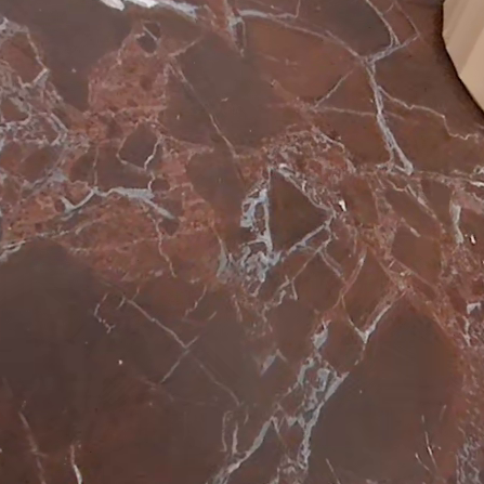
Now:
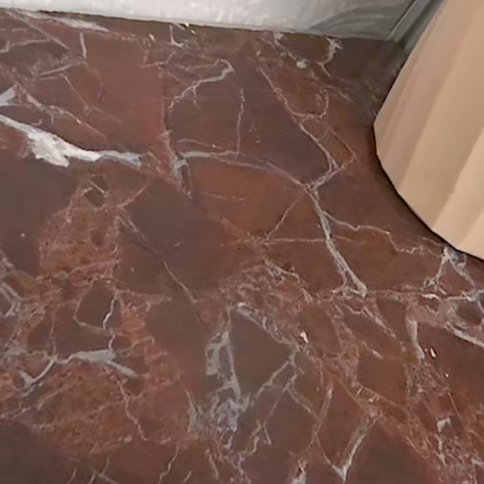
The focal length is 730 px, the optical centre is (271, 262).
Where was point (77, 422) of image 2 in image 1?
[111, 251]
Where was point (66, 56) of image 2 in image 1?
out of view
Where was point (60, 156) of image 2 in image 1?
out of view
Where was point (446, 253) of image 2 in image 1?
out of view
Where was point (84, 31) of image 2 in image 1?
out of view
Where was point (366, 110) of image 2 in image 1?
out of view
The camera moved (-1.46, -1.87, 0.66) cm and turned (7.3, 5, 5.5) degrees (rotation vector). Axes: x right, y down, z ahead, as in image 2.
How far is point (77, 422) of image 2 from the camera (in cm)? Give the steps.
In image 1: (111, 251)
Lens distortion: small, but non-square pixels can throw off triangulation
Depth by eye ~ 30.2 cm
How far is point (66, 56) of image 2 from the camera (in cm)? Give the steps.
In image 1: out of view, so can't triangulate
Depth by eye ~ 43.3 cm
